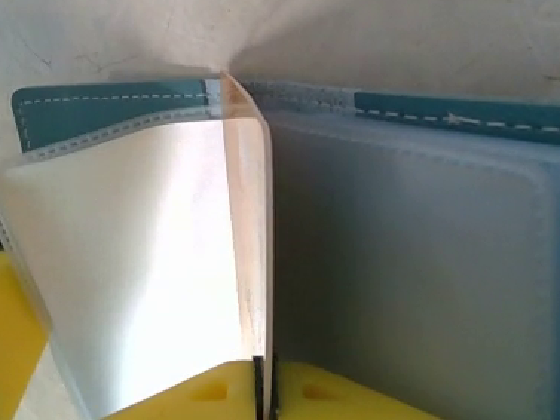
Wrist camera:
> Which sits closer to the camera, the spot at (336, 21) or the spot at (198, 276), in this frame? Answer in JSON.
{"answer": "spot at (336, 21)"}
> Need depth of the spot at (143, 294) from the camera. In inches, please. Answer in JSON.
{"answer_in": 5.5}
> Which has the larger distance to the camera, the spot at (536, 98) or the spot at (181, 14)? Answer in JSON.
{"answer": "spot at (181, 14)"}
